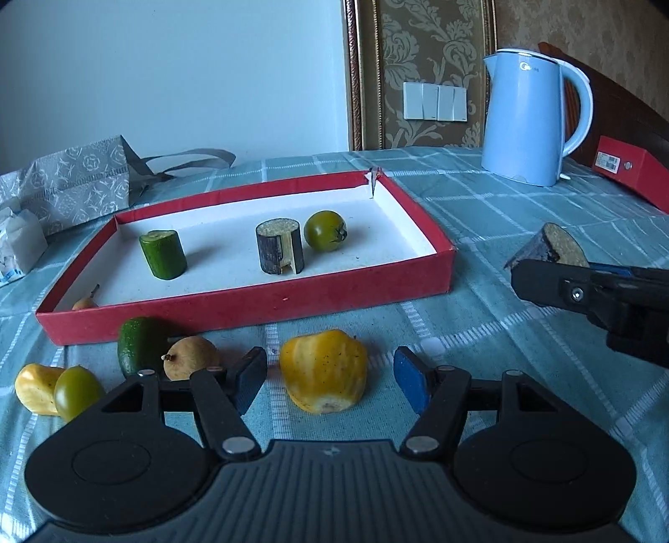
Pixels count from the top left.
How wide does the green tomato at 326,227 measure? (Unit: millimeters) 33 millimeters
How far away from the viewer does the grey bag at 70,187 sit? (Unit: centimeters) 35.1 centimeters
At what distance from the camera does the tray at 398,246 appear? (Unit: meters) 0.266 meters
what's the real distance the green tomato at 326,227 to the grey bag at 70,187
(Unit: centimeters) 43.3 centimeters
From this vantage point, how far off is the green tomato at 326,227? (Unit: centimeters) 24.7 centimeters
